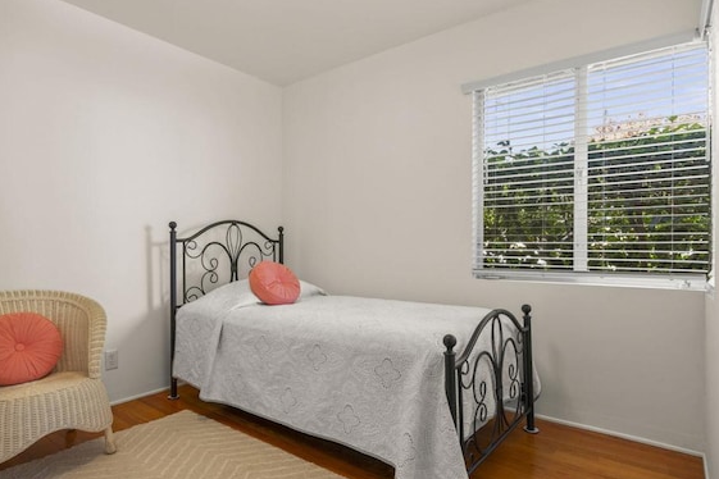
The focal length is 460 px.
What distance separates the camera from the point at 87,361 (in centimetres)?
228

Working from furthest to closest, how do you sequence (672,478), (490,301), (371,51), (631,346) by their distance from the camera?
(371,51) > (490,301) > (631,346) > (672,478)

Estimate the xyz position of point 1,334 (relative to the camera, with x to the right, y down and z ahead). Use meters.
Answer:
(-1.69, 0.45, 2.10)

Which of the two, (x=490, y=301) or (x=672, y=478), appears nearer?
(x=672, y=478)

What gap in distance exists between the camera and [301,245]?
12.9 feet

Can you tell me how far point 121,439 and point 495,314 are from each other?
2.02 m

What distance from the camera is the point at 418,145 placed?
3202mm

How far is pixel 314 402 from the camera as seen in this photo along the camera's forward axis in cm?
220

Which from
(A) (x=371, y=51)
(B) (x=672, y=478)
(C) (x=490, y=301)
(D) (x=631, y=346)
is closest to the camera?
(B) (x=672, y=478)

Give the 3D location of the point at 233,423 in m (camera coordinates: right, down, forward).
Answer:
(-0.73, 1.06, 2.61)

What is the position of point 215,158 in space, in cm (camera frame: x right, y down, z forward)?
(-111, -63, 352)

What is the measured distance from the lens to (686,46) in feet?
7.67

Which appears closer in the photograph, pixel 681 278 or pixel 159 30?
pixel 681 278

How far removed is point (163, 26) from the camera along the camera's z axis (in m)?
2.97

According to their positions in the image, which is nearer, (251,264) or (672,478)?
(672,478)

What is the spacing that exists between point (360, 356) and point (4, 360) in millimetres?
1643

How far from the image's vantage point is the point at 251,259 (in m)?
3.79

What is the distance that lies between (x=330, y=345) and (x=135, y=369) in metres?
1.65

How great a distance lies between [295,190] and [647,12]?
8.75ft

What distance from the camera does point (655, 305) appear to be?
92.7 inches

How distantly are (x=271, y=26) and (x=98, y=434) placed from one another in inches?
105

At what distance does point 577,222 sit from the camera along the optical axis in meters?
2.64

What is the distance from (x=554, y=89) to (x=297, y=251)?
7.53 feet
